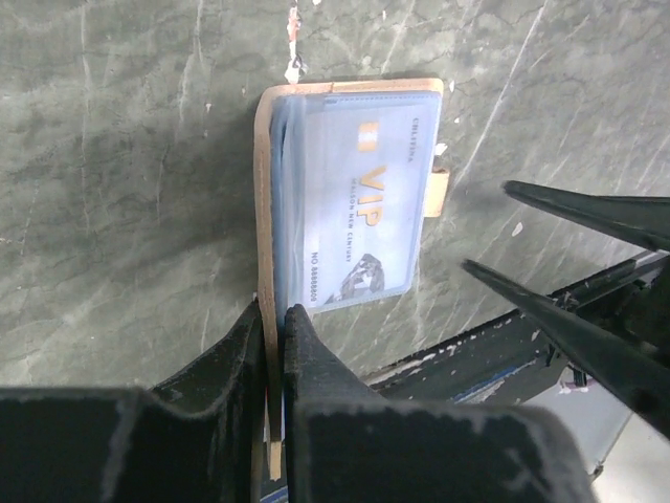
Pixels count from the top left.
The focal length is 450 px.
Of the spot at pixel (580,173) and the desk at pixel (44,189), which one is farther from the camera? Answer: spot at pixel (580,173)
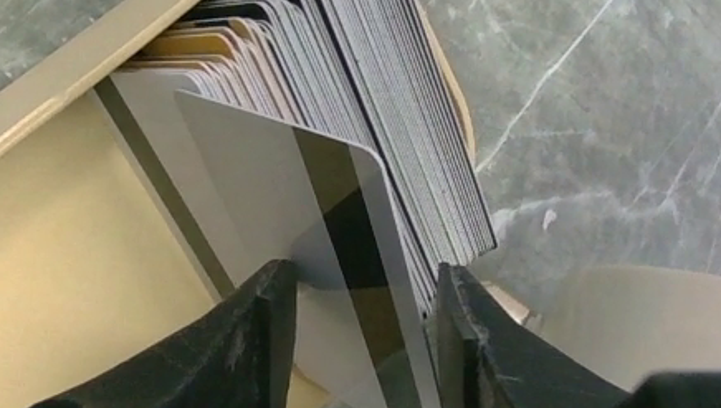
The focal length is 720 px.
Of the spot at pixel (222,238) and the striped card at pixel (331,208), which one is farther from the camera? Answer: spot at pixel (222,238)
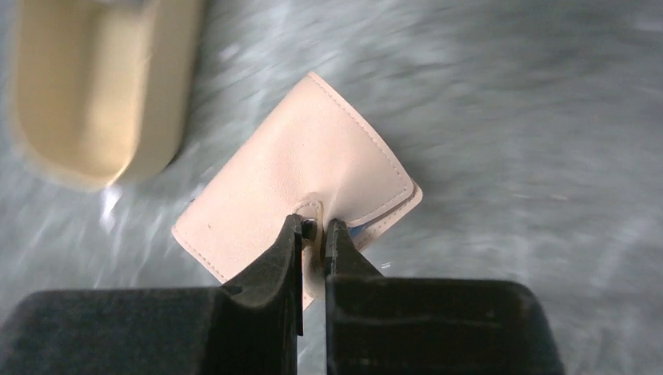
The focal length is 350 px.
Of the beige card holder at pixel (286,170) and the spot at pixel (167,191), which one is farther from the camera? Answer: spot at pixel (167,191)
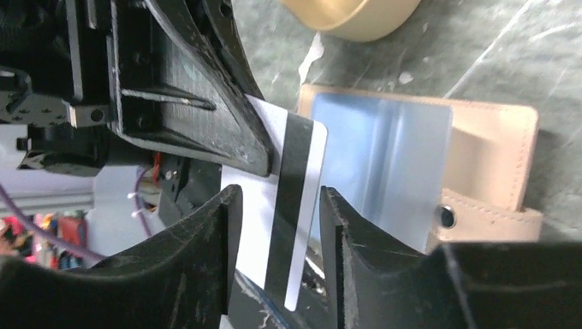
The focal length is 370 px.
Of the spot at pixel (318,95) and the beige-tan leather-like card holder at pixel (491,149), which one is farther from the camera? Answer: spot at pixel (318,95)
